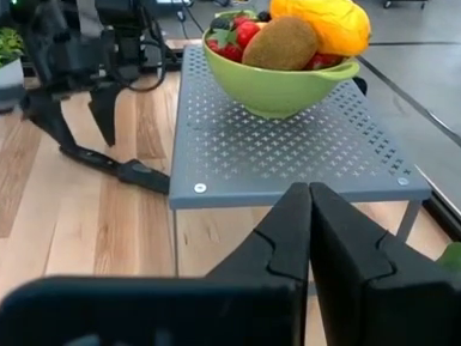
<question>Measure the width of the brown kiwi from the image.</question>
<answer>63 millimeters</answer>
